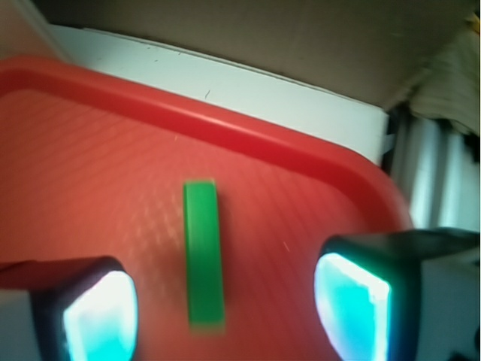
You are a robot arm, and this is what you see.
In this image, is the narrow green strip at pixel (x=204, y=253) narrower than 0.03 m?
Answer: yes
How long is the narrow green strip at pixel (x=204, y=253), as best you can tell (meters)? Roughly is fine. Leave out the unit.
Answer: 0.06
